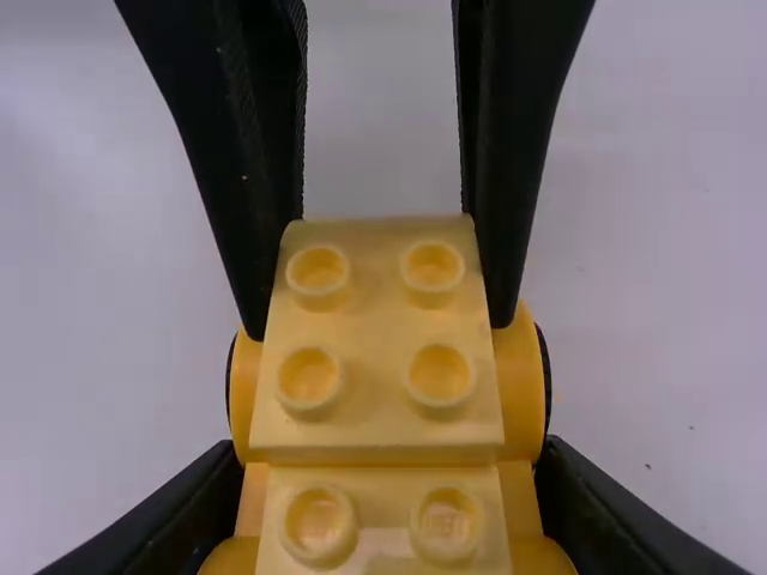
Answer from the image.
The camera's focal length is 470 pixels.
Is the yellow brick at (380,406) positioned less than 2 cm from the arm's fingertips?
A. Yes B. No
B.
